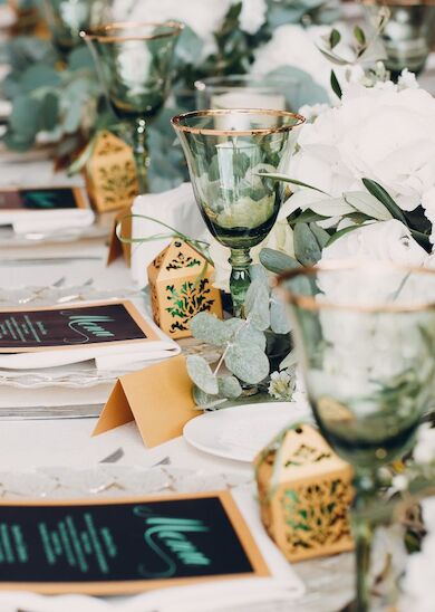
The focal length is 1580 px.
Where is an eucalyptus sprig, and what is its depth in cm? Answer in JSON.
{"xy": [237, 345], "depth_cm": 99.3}
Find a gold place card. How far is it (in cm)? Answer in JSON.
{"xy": [152, 402], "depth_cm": 96.0}
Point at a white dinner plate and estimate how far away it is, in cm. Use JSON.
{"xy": [243, 428], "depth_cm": 94.3}
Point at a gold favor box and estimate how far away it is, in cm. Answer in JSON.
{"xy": [305, 495], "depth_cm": 81.8}
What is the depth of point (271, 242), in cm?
105.5
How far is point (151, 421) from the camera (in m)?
0.950
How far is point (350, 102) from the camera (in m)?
1.034
